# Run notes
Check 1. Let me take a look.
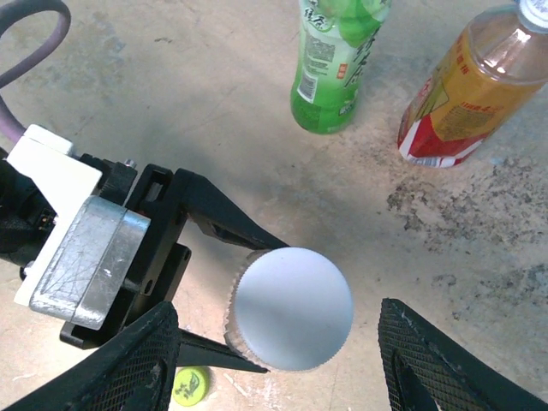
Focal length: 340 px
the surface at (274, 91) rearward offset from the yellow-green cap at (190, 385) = 10.2 centimetres.
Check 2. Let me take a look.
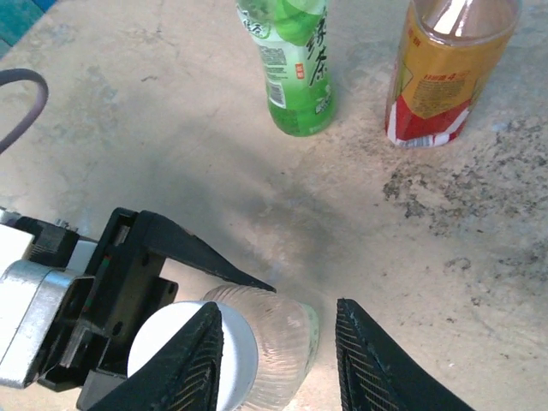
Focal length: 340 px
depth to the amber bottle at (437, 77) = 22.9 centimetres.
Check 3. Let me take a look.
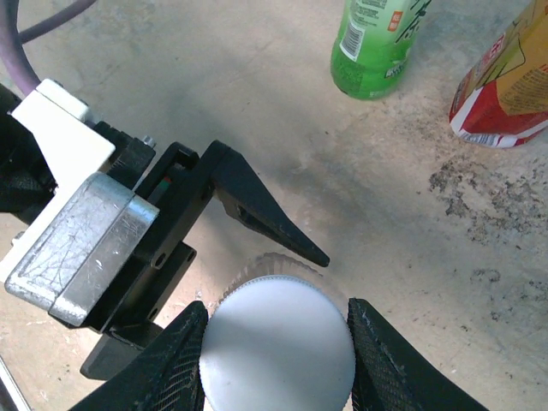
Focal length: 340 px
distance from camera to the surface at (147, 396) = 5.3 centimetres.
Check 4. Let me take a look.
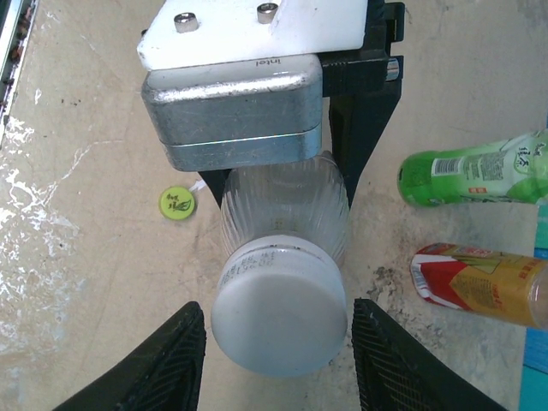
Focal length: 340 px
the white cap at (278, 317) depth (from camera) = 9.5 centimetres.
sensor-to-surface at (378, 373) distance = 7.6 centimetres.
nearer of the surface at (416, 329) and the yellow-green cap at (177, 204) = The yellow-green cap at (177, 204).
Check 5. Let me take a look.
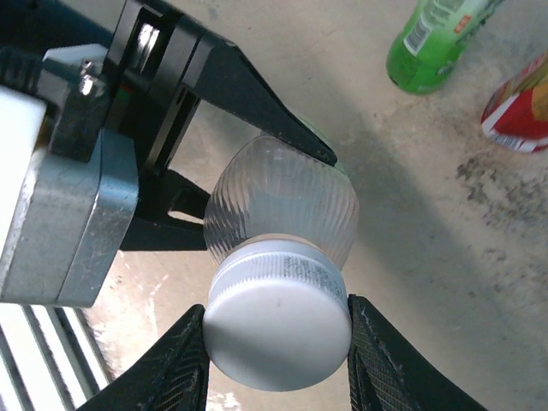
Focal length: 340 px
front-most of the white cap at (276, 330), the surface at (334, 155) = The white cap at (276, 330).
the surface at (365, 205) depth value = 33.2 centimetres.
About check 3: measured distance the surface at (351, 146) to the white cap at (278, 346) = 25.6 centimetres.
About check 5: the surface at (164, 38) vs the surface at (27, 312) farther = The surface at (27, 312).
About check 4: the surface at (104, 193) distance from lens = 27.5 centimetres.
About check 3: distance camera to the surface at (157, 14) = 36.5 centimetres.
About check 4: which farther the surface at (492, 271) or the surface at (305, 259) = The surface at (492, 271).
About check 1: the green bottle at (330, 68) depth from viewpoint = 26.7 centimetres.
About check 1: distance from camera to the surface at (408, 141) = 32.5 centimetres.
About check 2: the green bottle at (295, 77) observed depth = 27.2 centimetres.
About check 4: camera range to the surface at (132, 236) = 28.3 centimetres.
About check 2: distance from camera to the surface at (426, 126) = 28.7 centimetres.
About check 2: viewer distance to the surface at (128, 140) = 40.3 centimetres.
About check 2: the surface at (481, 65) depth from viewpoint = 21.8 centimetres.
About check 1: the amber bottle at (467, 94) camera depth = 23.9 centimetres.
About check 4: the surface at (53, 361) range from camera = 25.8 centimetres.
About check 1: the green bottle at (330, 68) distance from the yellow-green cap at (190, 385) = 28.3 centimetres.
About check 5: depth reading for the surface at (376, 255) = 31.9 centimetres.
